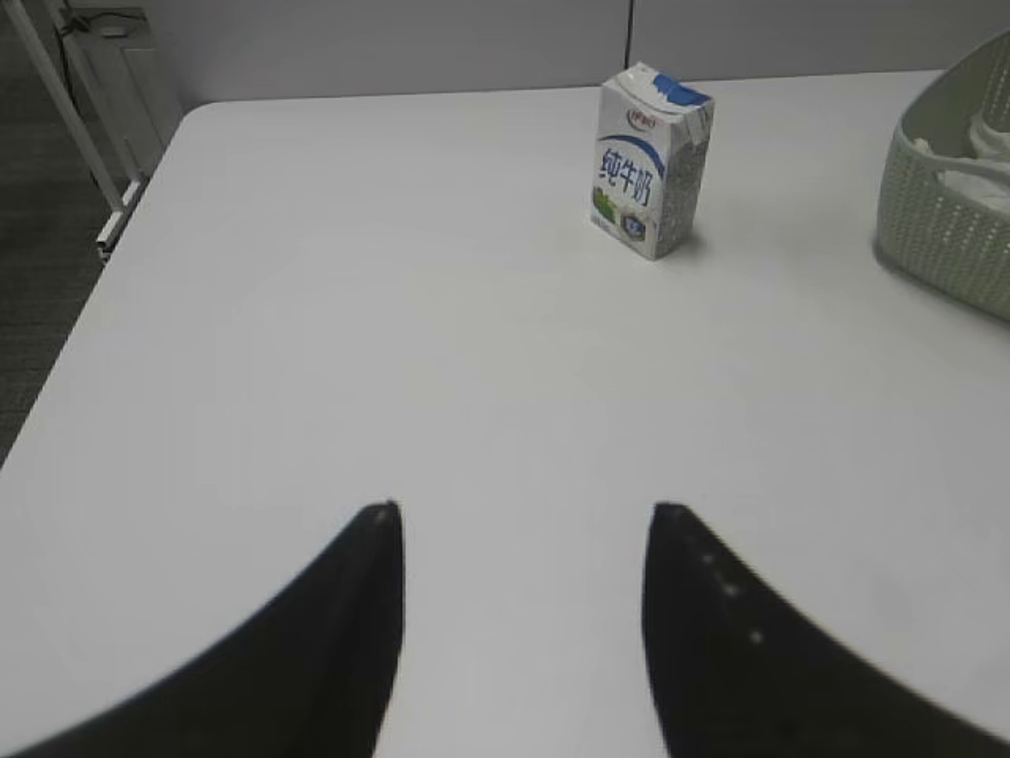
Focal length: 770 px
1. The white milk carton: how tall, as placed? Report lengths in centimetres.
10.3
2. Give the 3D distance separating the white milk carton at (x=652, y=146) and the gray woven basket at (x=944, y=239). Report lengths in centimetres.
17.7
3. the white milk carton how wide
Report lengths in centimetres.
7.1
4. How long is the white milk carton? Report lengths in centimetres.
11.2
